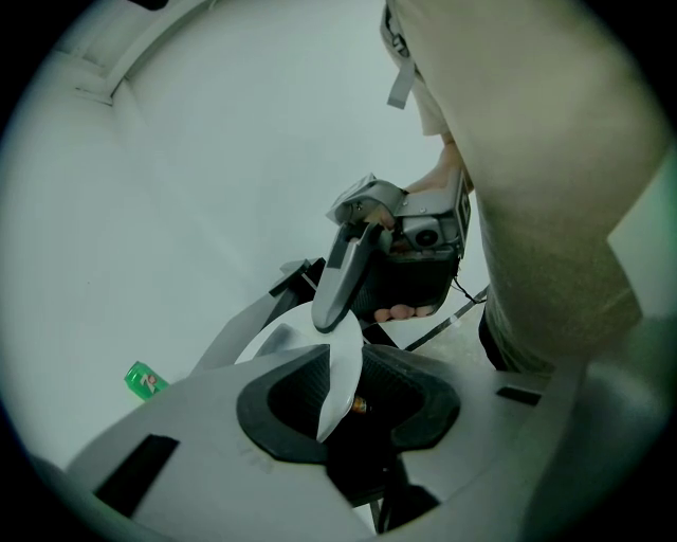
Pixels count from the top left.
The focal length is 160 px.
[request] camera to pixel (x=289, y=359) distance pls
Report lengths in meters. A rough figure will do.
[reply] 0.08 meters from the camera.
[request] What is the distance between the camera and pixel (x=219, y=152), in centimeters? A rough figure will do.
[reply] It's roughly 51 centimeters from the lens.
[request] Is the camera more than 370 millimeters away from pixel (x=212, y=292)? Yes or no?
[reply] yes
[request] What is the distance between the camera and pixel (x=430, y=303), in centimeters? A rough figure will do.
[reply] The depth is 13 centimeters.
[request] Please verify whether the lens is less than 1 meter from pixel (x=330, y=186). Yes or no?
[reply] yes
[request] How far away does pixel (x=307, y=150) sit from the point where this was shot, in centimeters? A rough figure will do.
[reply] Somewhere near 57 centimeters.
